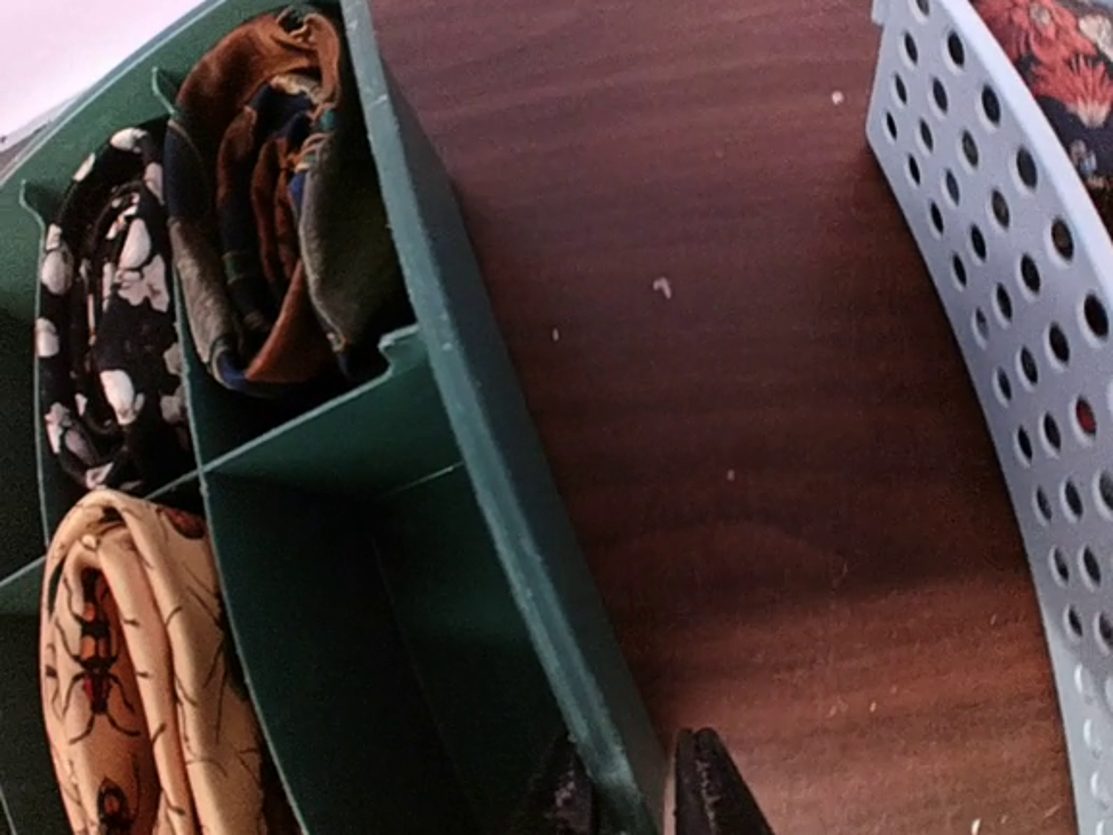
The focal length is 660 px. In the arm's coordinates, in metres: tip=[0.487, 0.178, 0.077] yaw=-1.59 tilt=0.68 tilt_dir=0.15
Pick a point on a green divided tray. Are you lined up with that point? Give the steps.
Green divided tray: pixel (422, 633)
Going straight down, the gripper lands at: (637, 757)
Offset right in the picture ≈ -0.062 m
Offset up in the picture ≈ 0.014 m
Picture right, in the arm's axes = (cos(yaw), sin(yaw)) = (cos(-1.59), sin(-1.59)) = (-0.019, -1.000)
Picture up, in the arm's axes = (-sin(yaw), cos(yaw)) = (1.000, -0.019)
Move = offset right × picture right + offset up × picture up = -0.062 × (-0.019, -1.000) + 0.014 × (1.000, -0.019) = (0.015, 0.062) m
Goal = tip + move = (0.487, 0.178) + (0.015, 0.062) = (0.502, 0.240) m
Distance to move = √(0.015² + 0.062²) = 0.064 m
Lined up (within 0.02 m)? 0.064 ≥ 0.02, so no
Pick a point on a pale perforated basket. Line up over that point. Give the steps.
Pale perforated basket: pixel (1028, 275)
Going straight down, the gripper lands at: (637, 757)
Offset right in the picture ≈ 0.078 m
Offset up in the picture ≈ 0.082 m
Picture right, in the arm's axes = (cos(yaw), sin(yaw)) = (cos(-1.59), sin(-1.59)) = (-0.019, -1.000)
Picture up, in the arm's axes = (-sin(yaw), cos(yaw)) = (1.000, -0.019)
Move = offset right × picture right + offset up × picture up = 0.078 × (-0.019, -1.000) + 0.082 × (1.000, -0.019) = (0.081, -0.080) m
Goal = tip + move = (0.487, 0.178) + (0.081, -0.080) = (0.568, 0.098) m
Distance to move = √(0.081² + (-0.080)²) = 0.114 m
Lined up to begin with (within 0.02 m)? 0.114 ≥ 0.02, so no
